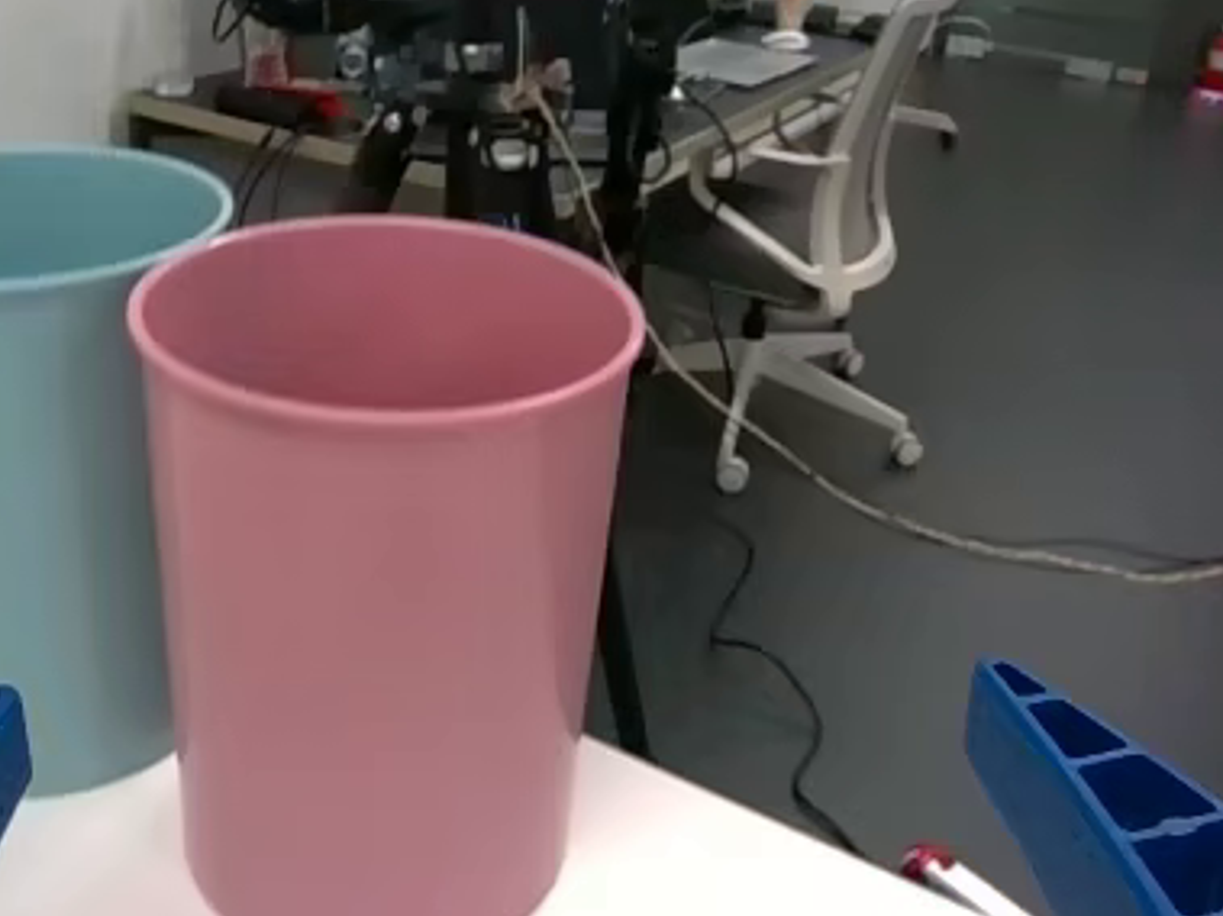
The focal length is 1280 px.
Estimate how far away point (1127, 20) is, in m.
6.046
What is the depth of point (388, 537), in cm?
35.6
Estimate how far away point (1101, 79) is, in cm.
623.0
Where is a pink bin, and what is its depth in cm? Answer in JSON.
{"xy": [382, 517], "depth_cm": 35.3}
